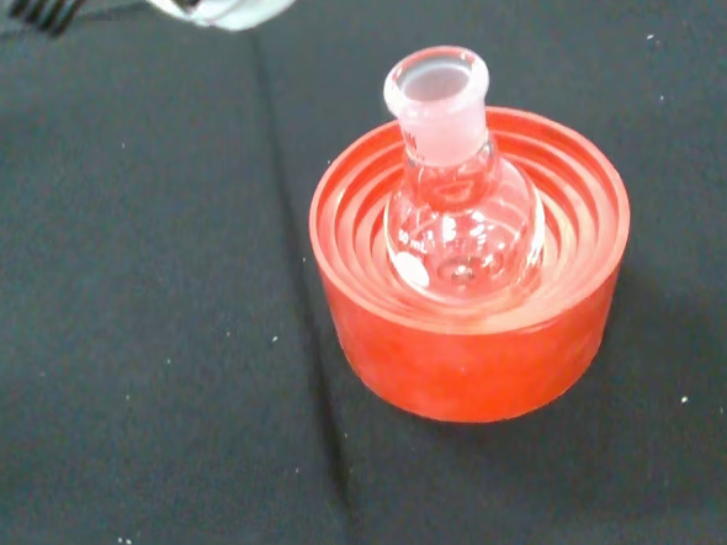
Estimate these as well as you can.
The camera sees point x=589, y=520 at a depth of 0.21 metres.
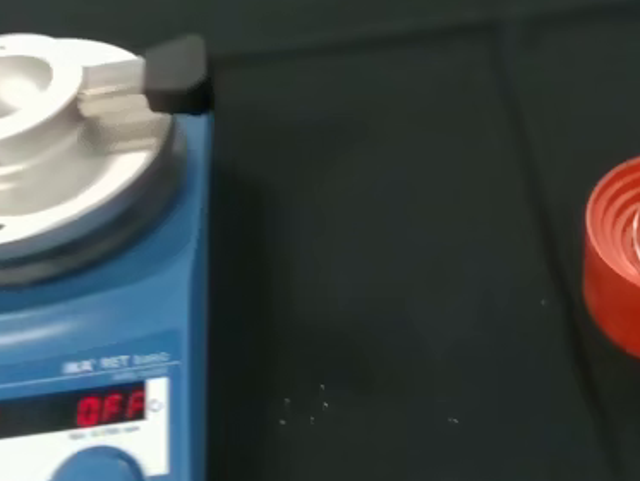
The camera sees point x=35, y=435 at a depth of 0.45 metres.
